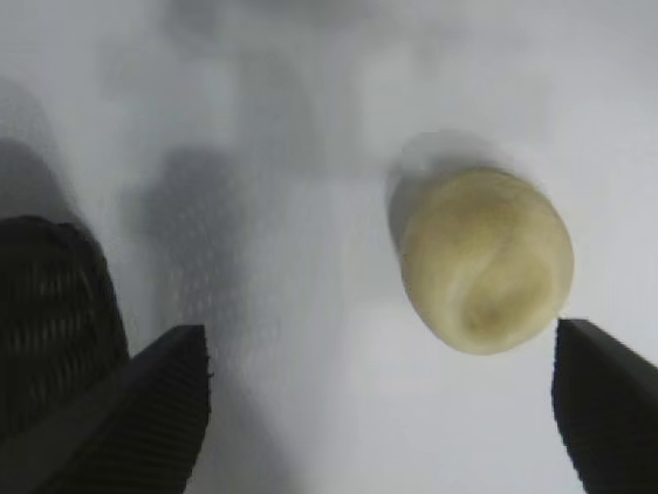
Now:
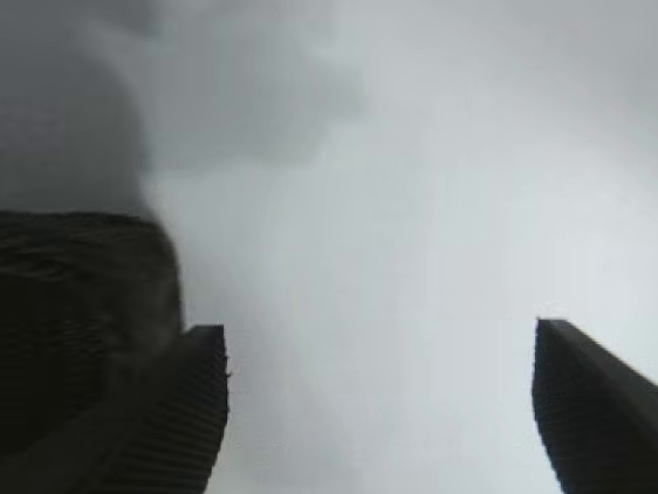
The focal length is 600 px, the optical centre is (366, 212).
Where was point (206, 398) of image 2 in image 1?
on the gripper
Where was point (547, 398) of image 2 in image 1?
on the gripper
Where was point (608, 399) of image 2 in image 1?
on the gripper
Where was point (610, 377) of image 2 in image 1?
on the gripper
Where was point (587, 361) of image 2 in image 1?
on the gripper
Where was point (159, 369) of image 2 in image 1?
on the gripper
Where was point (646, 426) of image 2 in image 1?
on the gripper
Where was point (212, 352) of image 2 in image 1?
on the gripper
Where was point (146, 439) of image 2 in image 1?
on the gripper
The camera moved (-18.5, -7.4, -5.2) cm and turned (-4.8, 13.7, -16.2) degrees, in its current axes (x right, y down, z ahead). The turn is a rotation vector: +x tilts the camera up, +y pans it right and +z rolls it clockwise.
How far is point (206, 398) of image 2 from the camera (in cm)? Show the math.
Match in image 1: it moves with the camera, so can't triangulate
Depth: about 10.8 cm
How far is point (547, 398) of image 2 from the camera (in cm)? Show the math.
Match in image 1: it moves with the camera, so can't triangulate
Depth: about 11.4 cm
